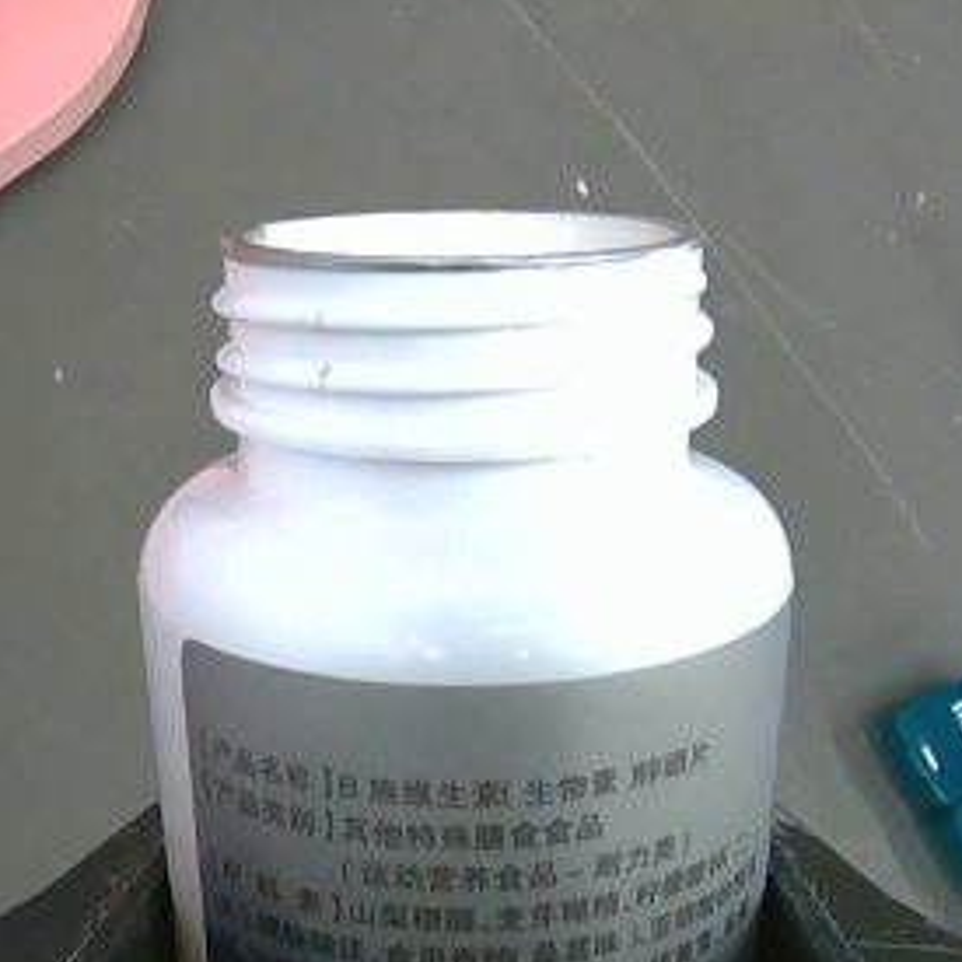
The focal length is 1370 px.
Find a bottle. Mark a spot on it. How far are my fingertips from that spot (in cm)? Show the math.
Where the fingertips would meet: pixel (470, 819), depth ~ 14.9 cm
Bottle: pixel (463, 620), depth ~ 8.7 cm
Ahead = object depth - fingertip depth = 8.7 - 14.9 = -6.2 cm
Right of the fingertips ~ -0.1 cm
Down from the fingertips ~ -2.1 cm
Straight-line distance = sqrt(ahead**2 + right**2 + down**2) = sqrt((-6.2)**2 + (-0.1)**2 + (-2.1)**2) = 6.5 cm
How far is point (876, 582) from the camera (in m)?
0.402
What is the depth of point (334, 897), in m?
0.094
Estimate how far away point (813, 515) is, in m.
0.405
